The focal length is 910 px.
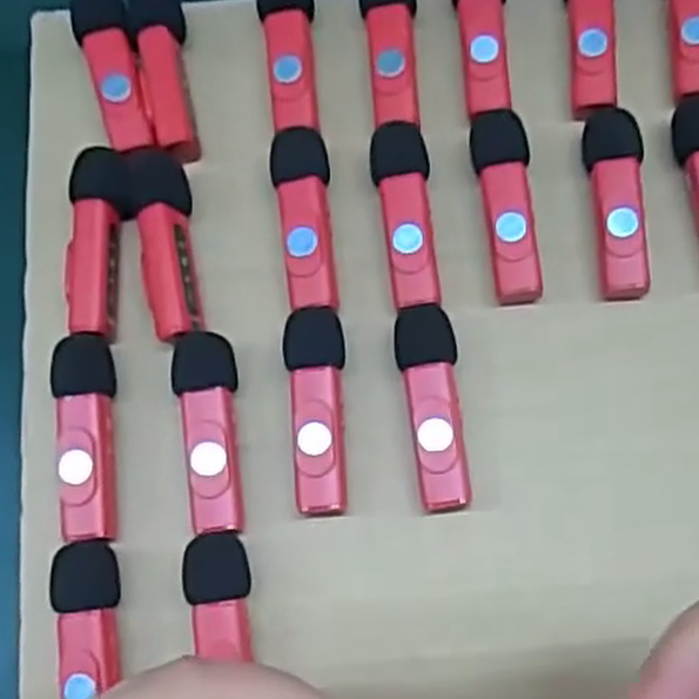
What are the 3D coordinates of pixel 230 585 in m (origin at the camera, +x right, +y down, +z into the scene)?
(-0.036, 0.071, 0.274)

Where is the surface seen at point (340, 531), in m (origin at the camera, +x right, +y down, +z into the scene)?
(-0.003, 0.058, 0.289)

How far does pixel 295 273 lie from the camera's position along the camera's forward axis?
302mm

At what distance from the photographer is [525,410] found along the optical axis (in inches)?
11.70

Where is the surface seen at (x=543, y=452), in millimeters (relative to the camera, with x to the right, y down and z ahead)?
(63, 33, 291)

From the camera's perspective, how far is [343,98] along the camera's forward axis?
33.7 cm

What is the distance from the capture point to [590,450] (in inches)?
11.48

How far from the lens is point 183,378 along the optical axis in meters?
0.293

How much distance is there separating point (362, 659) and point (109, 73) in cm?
21.5

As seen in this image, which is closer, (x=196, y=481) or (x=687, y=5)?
(x=196, y=481)

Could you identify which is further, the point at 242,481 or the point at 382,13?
the point at 382,13

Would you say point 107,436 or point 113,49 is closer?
point 107,436

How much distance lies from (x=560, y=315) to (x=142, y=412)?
0.471ft

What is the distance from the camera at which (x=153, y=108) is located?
0.322 metres

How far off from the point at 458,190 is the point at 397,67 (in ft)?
0.152

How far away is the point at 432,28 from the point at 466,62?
23 millimetres

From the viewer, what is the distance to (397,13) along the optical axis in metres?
0.329

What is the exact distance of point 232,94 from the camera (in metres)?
0.341

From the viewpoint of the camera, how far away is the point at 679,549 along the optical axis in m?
0.275

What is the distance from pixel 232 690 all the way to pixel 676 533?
0.168 m

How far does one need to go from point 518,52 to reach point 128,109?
14.0cm
